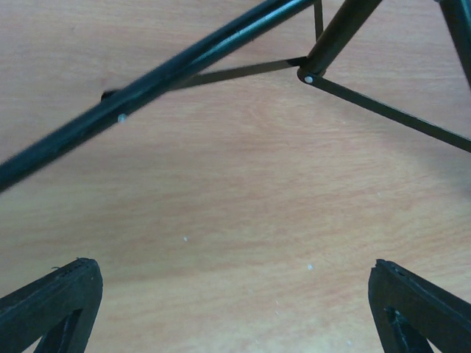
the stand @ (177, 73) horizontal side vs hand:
left
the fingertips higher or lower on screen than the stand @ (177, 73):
lower
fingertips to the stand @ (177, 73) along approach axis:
68 millimeters
